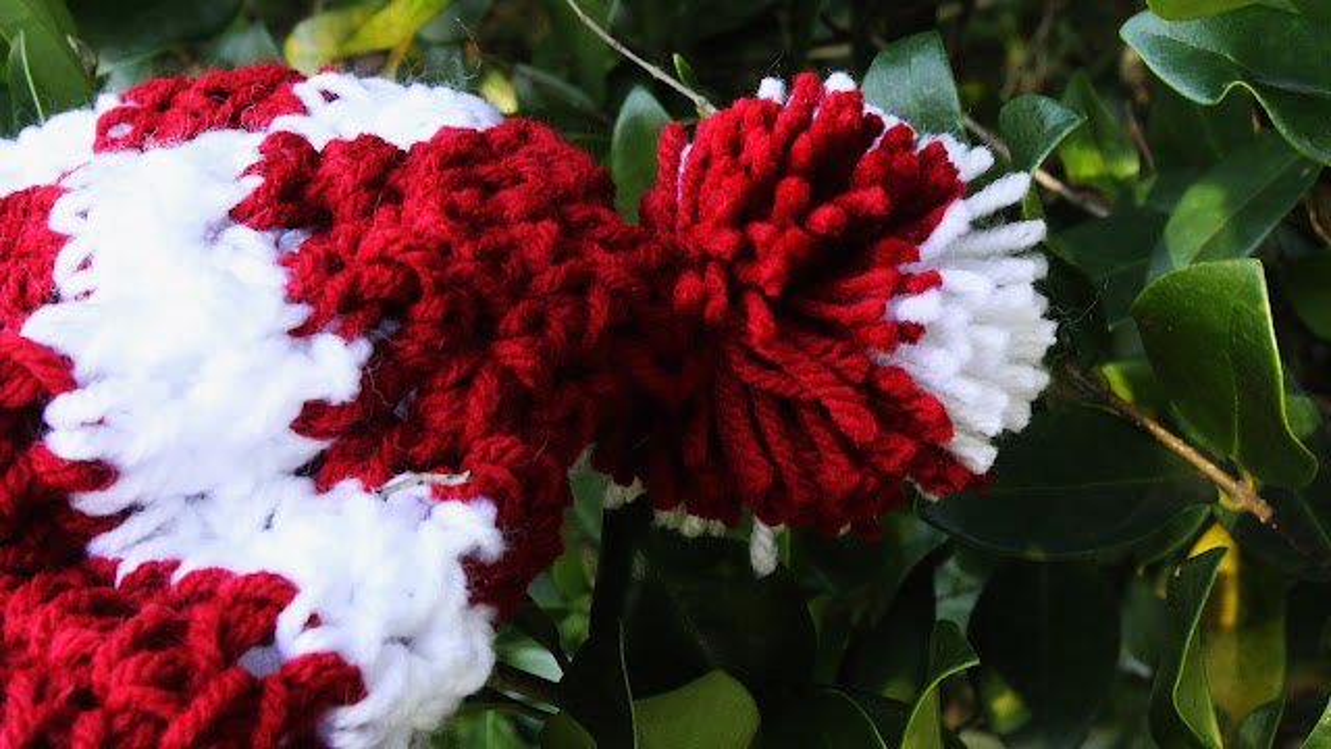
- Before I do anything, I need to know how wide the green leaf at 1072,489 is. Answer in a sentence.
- That'd be about 0.027 m.
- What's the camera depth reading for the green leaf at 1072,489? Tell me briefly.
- 0.360 m from the camera.
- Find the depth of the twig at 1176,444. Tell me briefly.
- Roughly 0.355 m.
